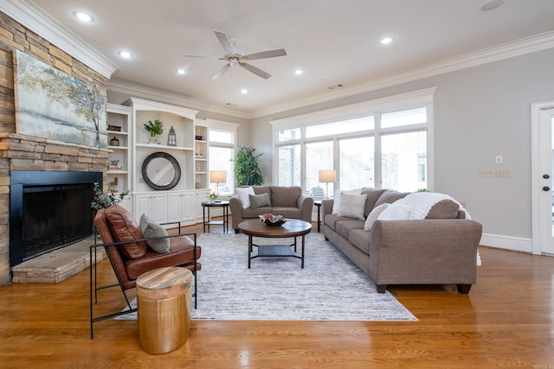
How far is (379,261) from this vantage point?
7.88 feet

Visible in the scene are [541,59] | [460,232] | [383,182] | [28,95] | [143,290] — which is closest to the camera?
[143,290]

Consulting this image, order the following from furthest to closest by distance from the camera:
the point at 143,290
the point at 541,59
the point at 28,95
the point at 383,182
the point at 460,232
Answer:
the point at 383,182 > the point at 541,59 > the point at 28,95 > the point at 460,232 > the point at 143,290

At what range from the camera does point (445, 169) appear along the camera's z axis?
4410mm

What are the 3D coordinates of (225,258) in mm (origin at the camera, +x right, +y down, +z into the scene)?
(-701, 1013, 3484)

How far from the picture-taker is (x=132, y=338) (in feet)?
5.88

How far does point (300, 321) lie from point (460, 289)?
5.42 ft

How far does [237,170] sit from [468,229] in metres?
5.45

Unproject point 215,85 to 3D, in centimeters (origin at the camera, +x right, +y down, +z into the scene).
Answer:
(-130, -208, 539)

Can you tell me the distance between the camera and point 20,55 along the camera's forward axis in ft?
8.96

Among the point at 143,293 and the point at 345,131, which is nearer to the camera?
the point at 143,293

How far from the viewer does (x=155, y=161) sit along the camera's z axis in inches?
222

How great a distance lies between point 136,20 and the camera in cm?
312

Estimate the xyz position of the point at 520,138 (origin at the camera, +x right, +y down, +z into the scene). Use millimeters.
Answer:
(3576, -673, 3756)

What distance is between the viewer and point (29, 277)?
8.95ft

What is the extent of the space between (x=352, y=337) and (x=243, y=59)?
10.6 feet

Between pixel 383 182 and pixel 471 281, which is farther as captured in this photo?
pixel 383 182

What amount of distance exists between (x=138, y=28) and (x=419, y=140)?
15.7 feet

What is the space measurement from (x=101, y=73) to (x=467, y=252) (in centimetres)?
558

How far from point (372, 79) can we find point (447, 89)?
1319mm

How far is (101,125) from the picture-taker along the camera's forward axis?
4090 millimetres

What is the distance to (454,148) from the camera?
4.30 metres

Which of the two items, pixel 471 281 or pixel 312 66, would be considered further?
pixel 312 66
